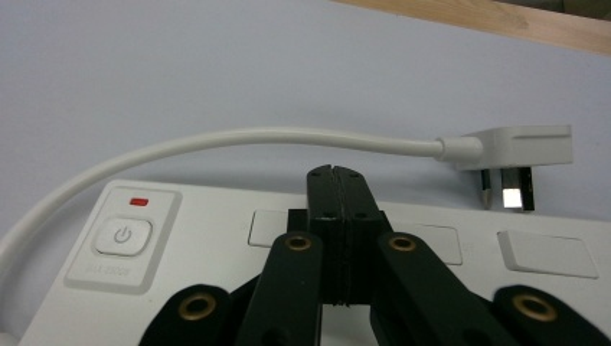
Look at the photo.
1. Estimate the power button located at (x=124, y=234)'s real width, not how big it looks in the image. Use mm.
18mm
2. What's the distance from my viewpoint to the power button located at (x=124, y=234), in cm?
11.0cm
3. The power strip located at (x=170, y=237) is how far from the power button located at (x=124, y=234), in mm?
16mm
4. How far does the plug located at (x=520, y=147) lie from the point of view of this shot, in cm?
12.3cm
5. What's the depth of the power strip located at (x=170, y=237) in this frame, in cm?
11.0cm
